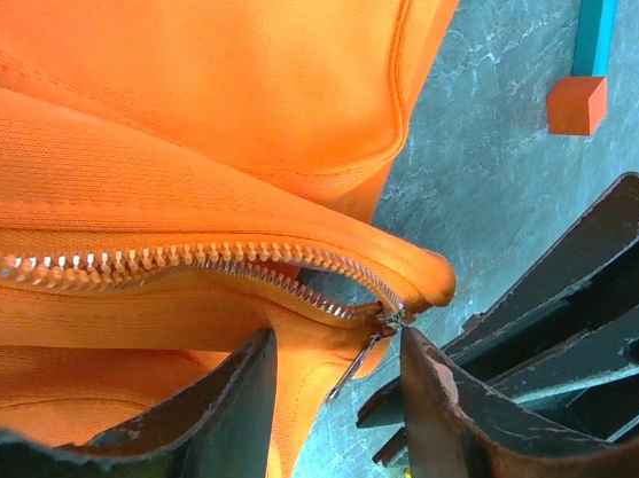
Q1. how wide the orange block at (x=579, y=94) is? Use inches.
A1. That'd be about 1.3 inches.

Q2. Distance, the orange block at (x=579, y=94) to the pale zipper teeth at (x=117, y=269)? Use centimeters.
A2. It comes to 27.8 centimeters.

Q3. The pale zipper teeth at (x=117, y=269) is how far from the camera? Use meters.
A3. Close to 0.096 meters.

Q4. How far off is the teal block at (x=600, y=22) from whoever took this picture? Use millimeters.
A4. 290 millimeters.

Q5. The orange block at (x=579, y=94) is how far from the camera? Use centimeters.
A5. Its depth is about 28.2 centimeters.

